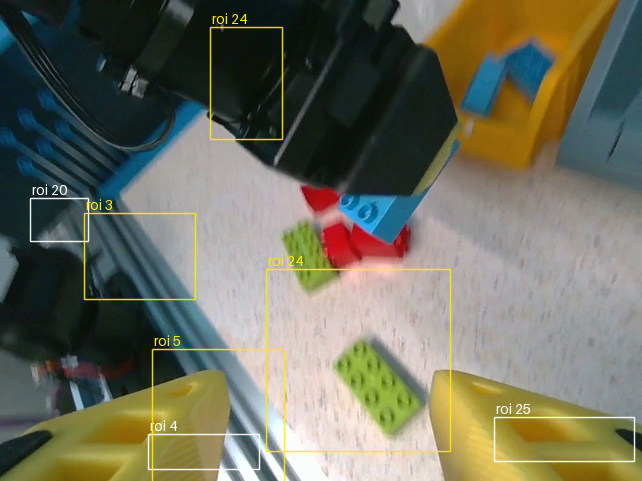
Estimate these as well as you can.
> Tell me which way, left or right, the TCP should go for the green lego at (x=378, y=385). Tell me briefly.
Right, as far as I can tell.
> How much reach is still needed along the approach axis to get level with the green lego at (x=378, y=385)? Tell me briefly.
0.134m more.
